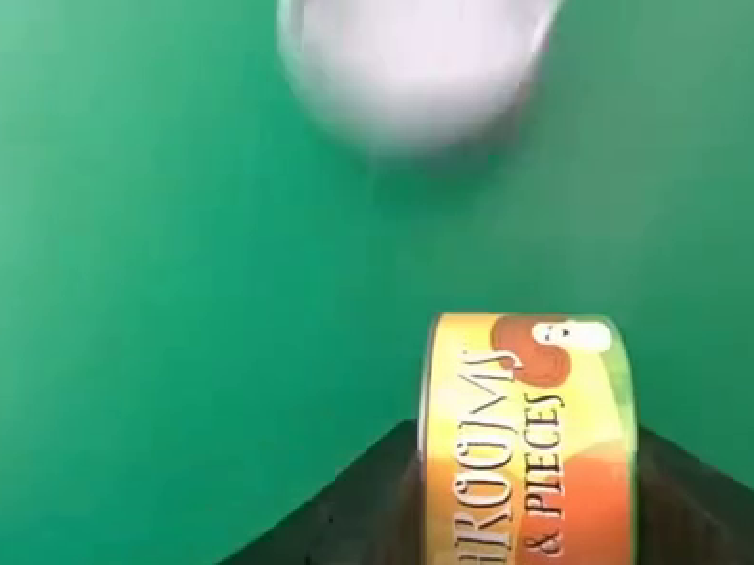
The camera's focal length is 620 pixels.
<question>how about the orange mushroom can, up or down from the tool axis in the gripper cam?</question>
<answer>up</answer>
